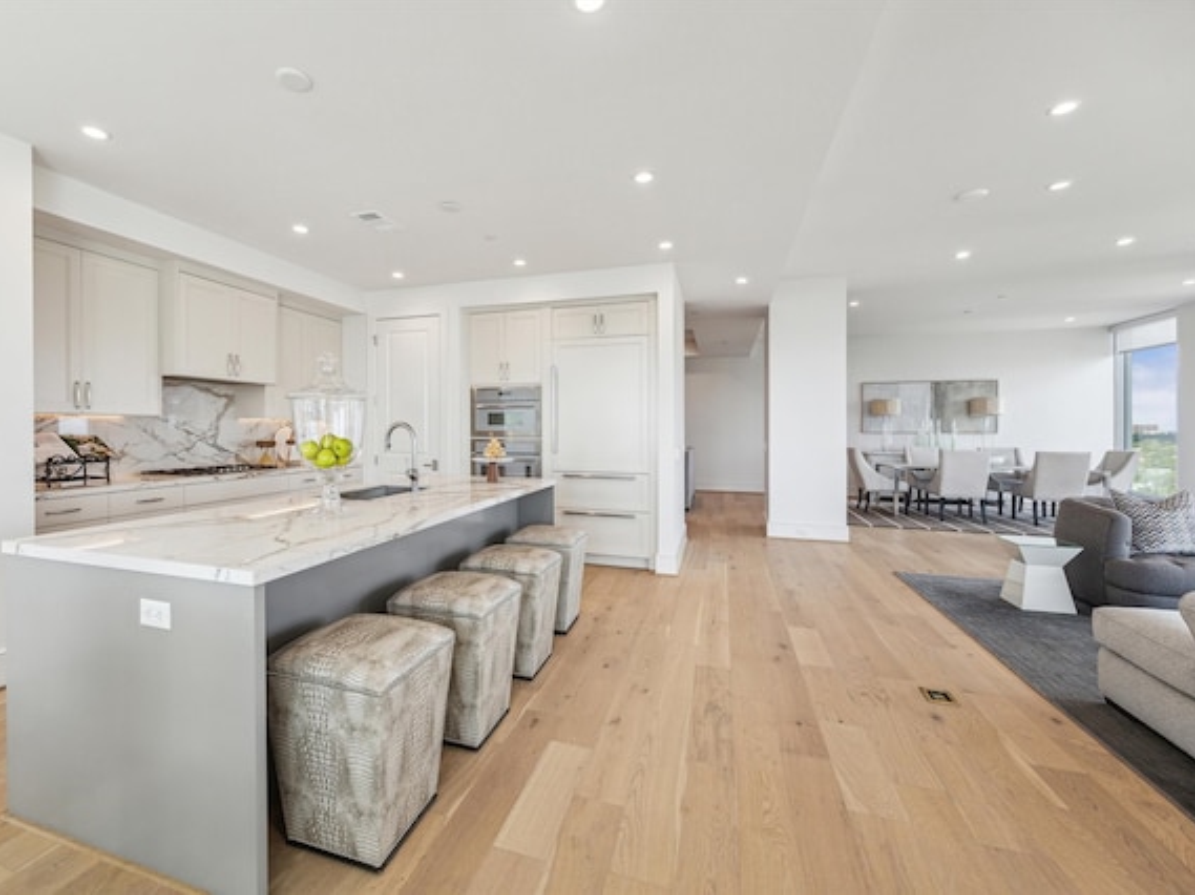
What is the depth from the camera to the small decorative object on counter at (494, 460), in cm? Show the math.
Opposite edges: (488, 438), (498, 482)
Physical size across the view ≈ 27.8 cm
Apparent size = √((498 − 488)² + (482 − 438)²) = 45 px
Focal length ≈ 540 px
Depth = focal length × physical size ÷ apparent size = 540 × 27.8 ÷ 45 = 333.6 cm
